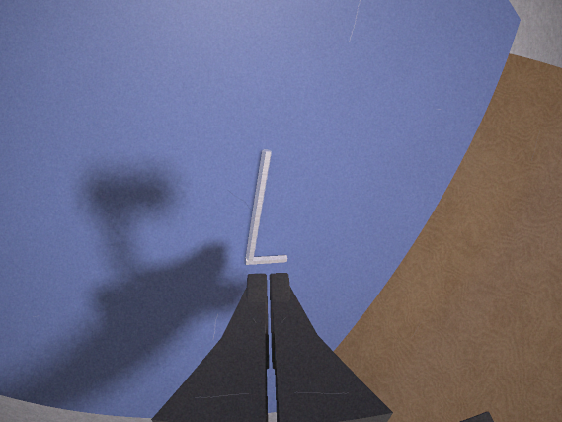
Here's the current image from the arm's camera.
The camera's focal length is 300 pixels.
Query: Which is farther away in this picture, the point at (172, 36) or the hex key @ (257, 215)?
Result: hex key @ (257, 215)
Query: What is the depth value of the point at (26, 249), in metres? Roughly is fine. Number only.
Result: 0.15
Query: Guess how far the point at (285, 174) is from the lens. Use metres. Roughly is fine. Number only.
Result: 0.19
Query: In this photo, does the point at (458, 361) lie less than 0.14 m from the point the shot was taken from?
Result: No.
